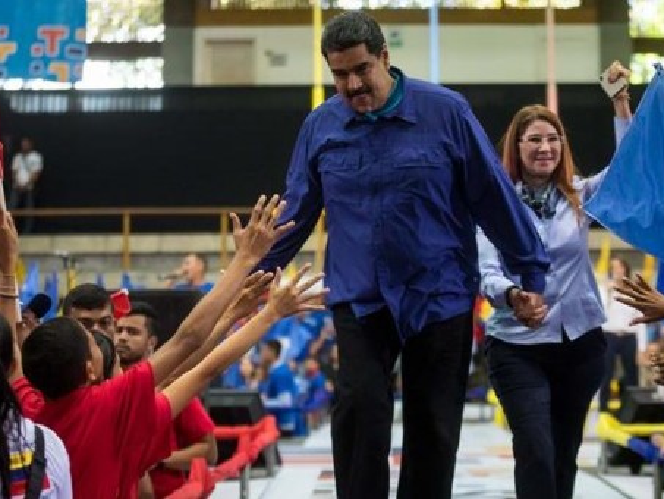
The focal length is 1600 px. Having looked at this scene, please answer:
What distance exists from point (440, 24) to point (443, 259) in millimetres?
22889

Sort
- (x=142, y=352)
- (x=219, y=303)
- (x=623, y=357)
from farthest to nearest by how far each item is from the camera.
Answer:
1. (x=623, y=357)
2. (x=142, y=352)
3. (x=219, y=303)

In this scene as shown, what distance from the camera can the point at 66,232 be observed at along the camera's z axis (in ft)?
78.7

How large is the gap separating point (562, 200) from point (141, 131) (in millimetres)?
19030

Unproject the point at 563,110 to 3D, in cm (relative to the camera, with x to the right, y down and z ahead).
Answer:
(343, -205, 2366)

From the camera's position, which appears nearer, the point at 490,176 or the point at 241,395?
the point at 490,176

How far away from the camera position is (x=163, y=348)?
161 inches

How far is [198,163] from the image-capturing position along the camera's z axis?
2421cm

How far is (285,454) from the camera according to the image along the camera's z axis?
12.0 m

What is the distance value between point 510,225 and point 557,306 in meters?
0.74

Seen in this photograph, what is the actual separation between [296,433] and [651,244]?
30.2ft

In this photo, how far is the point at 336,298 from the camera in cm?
442

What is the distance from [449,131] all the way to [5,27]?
8.63 m

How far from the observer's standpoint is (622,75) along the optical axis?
544 cm

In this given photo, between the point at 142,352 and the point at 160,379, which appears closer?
the point at 160,379

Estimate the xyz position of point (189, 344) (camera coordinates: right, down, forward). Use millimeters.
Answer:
(-364, 242, 4129)

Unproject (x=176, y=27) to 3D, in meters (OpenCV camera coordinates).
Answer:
(-2.64, -3.78, 27.41)

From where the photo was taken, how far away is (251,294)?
416cm

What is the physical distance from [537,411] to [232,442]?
4.86 meters

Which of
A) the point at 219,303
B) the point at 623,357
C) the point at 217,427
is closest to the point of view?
the point at 219,303

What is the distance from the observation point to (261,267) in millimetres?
4624

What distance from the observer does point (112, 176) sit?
2412cm

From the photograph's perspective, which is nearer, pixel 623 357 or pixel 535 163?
pixel 535 163
